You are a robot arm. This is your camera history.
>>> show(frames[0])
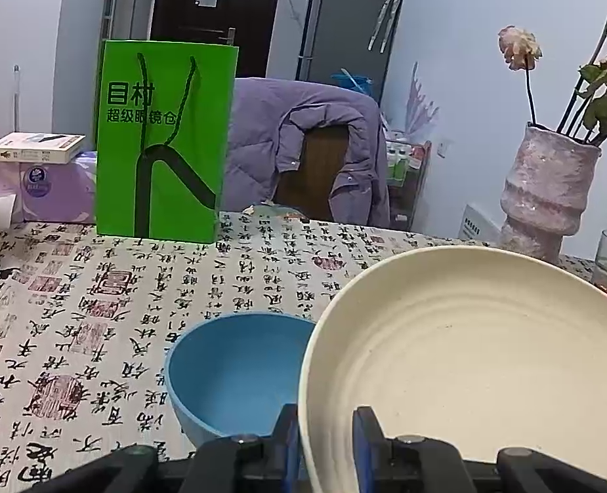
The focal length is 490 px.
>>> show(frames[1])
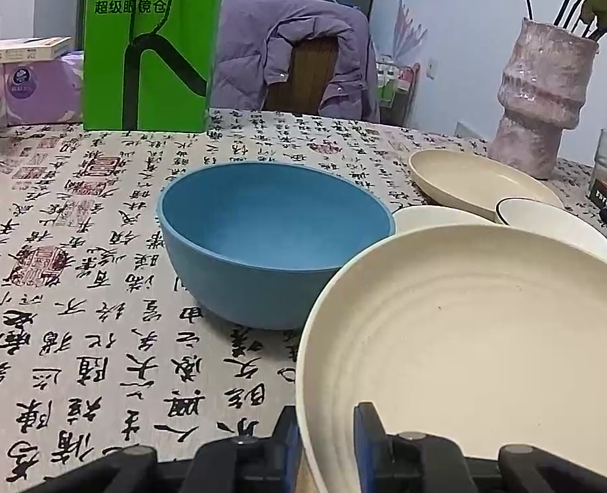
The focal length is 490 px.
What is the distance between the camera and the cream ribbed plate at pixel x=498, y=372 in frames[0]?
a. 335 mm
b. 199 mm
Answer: b. 199 mm
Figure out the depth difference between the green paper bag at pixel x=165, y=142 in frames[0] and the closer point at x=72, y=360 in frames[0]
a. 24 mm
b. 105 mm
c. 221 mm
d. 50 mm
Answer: c. 221 mm
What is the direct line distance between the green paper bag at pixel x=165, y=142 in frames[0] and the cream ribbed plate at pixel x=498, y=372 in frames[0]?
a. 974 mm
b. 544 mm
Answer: b. 544 mm
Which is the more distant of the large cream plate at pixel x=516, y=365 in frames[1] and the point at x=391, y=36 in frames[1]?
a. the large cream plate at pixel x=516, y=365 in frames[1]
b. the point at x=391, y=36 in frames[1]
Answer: b. the point at x=391, y=36 in frames[1]
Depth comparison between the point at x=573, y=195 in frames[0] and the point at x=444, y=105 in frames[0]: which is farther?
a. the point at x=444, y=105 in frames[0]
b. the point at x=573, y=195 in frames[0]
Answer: a. the point at x=444, y=105 in frames[0]
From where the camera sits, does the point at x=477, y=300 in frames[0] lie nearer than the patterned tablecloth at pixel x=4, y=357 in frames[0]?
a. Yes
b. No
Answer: a. Yes
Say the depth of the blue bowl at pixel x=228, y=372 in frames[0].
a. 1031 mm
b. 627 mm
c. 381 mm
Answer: c. 381 mm
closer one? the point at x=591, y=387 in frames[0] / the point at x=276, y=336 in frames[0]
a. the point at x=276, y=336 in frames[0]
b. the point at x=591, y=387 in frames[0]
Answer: b. the point at x=591, y=387 in frames[0]
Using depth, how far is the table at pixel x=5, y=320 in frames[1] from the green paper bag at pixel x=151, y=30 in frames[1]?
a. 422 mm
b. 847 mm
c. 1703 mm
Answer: a. 422 mm
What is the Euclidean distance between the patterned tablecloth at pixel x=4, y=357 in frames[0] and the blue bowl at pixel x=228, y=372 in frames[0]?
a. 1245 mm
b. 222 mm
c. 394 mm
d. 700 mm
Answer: b. 222 mm
